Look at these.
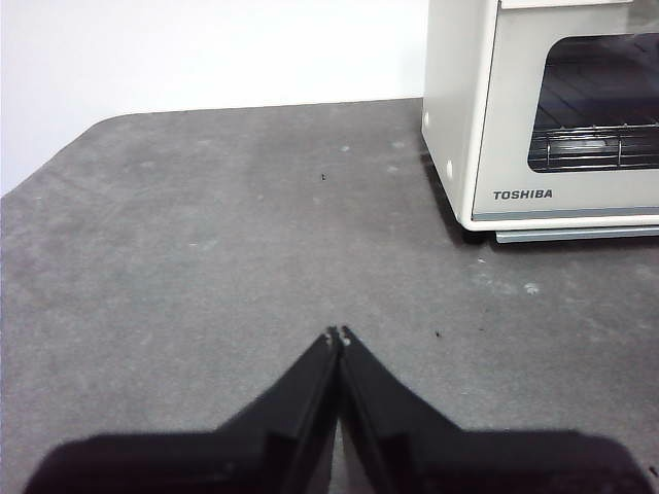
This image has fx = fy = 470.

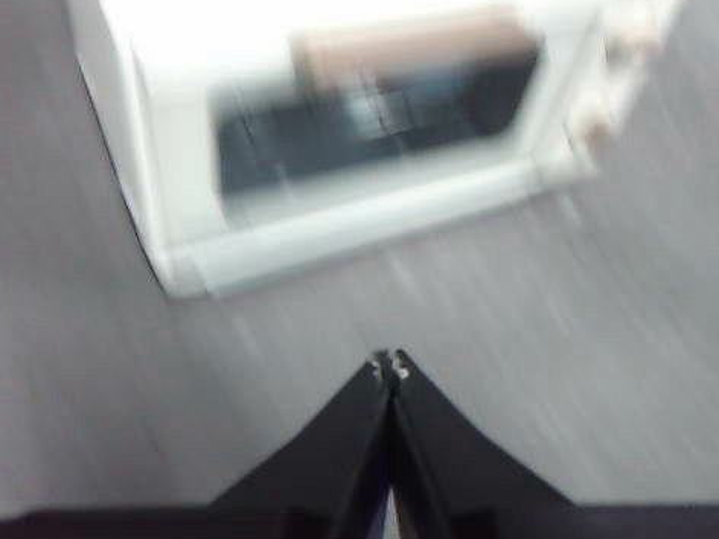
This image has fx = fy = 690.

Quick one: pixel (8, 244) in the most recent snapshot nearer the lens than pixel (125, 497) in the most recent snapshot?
No.
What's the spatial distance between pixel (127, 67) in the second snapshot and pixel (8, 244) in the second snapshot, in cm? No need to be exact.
22 centimeters.
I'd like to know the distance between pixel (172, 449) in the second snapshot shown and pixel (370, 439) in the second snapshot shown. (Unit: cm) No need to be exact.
34 centimeters.
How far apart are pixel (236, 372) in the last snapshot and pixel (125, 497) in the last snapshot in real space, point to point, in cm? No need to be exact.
9 centimeters.
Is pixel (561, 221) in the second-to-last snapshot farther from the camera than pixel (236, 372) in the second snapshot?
No.
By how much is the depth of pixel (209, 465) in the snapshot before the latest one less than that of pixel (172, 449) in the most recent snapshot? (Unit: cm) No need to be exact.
36 centimeters.
